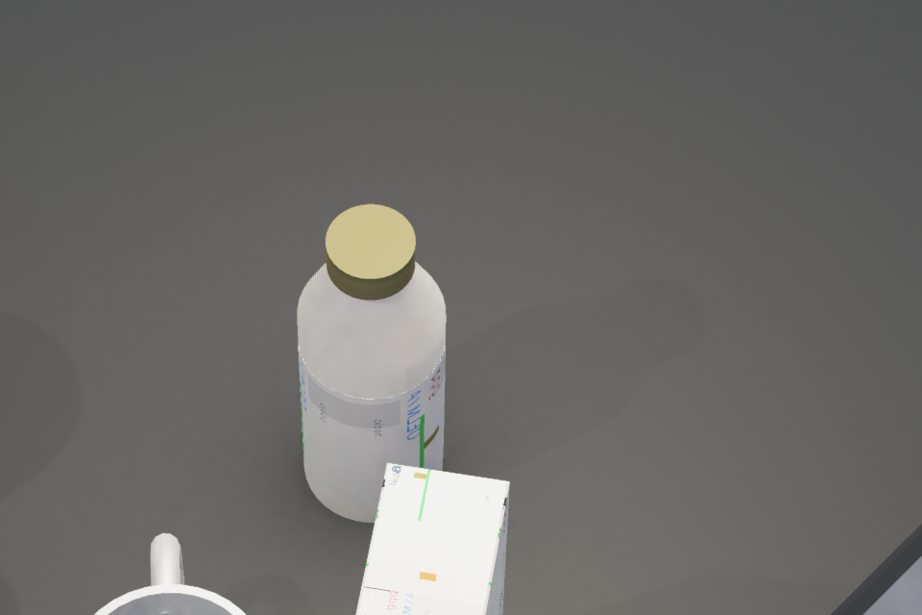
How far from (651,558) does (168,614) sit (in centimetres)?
19.4

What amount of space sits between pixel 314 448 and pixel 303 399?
2.3 centimetres

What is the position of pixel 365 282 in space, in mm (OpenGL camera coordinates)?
(-32, 8, -1103)

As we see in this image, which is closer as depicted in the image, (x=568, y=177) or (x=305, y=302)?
(x=305, y=302)

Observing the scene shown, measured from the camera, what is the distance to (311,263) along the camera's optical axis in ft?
4.19

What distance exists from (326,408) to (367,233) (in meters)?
0.08

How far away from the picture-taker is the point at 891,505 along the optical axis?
122.4 cm

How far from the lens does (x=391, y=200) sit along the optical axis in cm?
129.5

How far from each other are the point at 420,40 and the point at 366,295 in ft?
0.82

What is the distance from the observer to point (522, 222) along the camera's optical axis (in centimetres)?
129.0

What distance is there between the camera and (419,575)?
103.0 cm

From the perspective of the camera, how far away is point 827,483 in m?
1.23

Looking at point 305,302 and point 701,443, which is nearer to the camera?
point 305,302

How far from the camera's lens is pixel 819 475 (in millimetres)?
1230

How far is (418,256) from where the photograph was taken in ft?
4.20

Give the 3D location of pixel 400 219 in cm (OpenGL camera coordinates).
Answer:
(-2.0, 2.9, -111.4)
